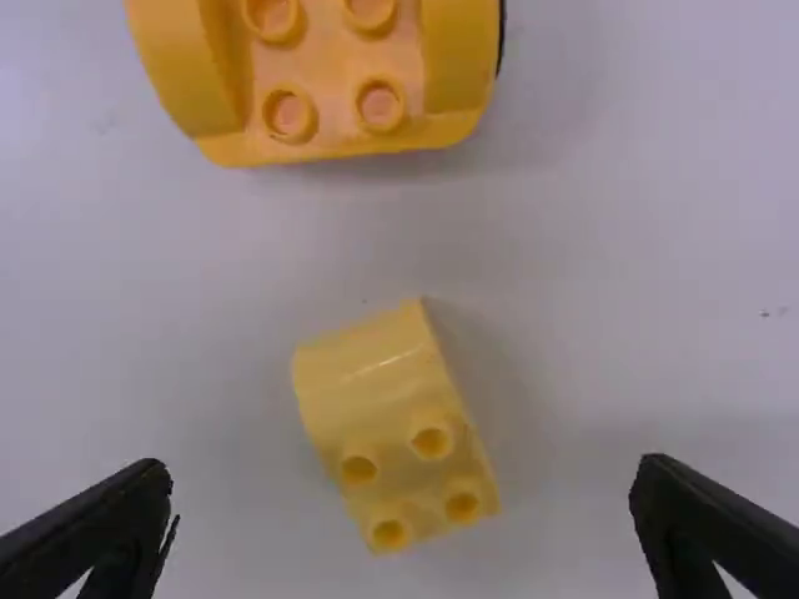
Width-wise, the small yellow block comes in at 30 mm.
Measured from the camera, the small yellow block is 97 mm away.
